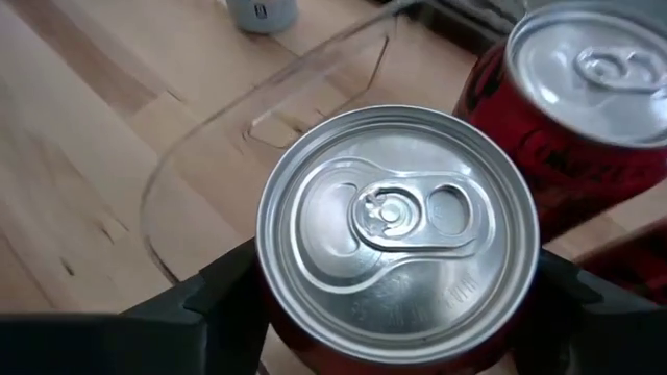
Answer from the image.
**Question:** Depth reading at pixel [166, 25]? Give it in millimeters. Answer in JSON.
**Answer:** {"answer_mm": 296}

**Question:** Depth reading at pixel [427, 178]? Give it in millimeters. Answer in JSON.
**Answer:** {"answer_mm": 68}

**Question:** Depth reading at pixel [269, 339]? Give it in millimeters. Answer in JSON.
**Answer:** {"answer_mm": 180}

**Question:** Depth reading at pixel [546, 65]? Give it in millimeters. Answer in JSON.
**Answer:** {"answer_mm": 96}

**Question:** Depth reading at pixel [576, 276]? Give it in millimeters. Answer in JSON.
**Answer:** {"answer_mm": 74}

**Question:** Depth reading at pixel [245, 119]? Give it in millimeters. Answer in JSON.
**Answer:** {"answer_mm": 248}

